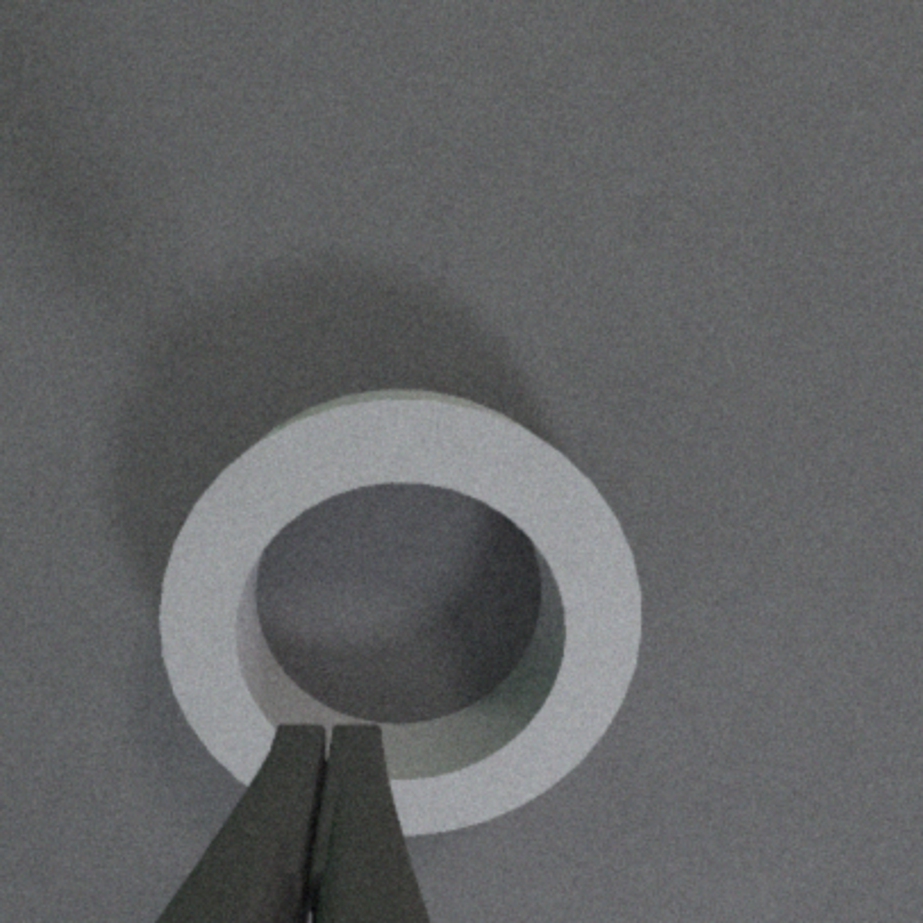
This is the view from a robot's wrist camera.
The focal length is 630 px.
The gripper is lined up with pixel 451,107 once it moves 2.3 centimeters to the right and 11.5 centimeters up.
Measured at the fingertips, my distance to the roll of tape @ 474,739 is 6.9 centimeters.
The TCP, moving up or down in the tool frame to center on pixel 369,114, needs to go 11.4 centimeters up.
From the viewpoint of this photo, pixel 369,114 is 13.3 centimeters away.
